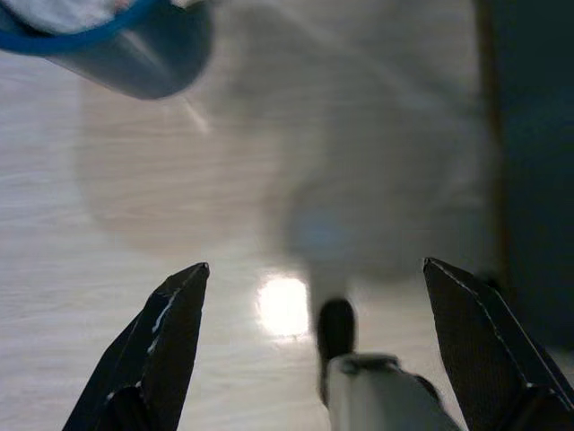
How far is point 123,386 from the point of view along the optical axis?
6.5cm

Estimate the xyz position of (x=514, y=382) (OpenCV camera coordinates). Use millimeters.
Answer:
(42, 32, 68)

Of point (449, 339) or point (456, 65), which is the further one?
point (456, 65)

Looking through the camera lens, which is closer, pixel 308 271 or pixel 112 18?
pixel 112 18

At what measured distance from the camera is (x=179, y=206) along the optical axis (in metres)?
0.638

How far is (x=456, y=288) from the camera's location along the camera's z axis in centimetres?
9.3

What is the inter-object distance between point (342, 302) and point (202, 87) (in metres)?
0.466

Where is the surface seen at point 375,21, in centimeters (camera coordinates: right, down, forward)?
(18.9, -42.2, 79.9)

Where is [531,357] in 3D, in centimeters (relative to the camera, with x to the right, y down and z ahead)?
(4.6, 2.8, 7.0)

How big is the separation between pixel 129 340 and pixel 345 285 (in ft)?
1.915

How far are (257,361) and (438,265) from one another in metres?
0.586

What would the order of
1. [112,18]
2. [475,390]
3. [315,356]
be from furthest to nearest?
[315,356], [112,18], [475,390]

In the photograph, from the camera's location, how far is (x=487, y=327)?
7.8 cm

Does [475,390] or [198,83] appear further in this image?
[198,83]

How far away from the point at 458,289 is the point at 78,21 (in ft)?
1.518

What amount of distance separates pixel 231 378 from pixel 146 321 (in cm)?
61.5

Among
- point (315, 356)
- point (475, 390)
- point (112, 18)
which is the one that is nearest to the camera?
point (475, 390)

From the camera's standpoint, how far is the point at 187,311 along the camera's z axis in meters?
0.092

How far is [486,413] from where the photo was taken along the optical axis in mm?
78

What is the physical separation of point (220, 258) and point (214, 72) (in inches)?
13.59

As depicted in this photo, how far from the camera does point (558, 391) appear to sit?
6.5 cm

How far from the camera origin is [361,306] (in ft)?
2.059

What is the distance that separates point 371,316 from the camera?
0.622 meters
